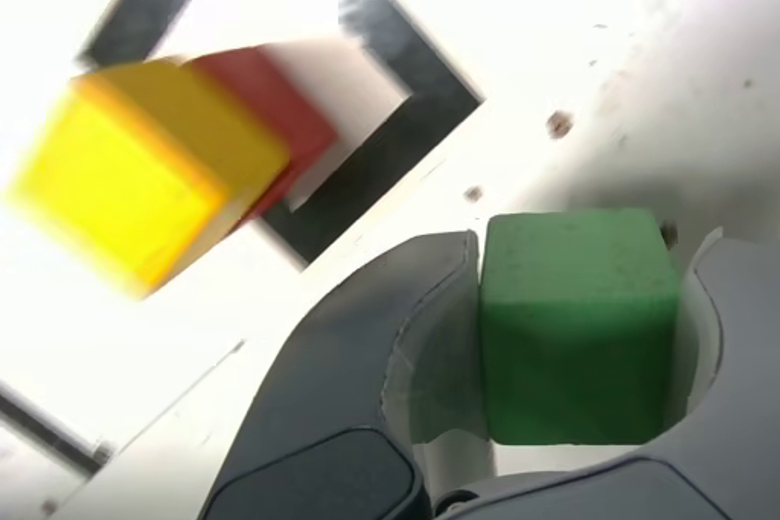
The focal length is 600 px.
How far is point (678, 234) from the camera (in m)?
0.212
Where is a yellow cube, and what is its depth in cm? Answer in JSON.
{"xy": [151, 162], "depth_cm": 13.9}
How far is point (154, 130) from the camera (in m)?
0.139
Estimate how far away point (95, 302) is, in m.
0.257
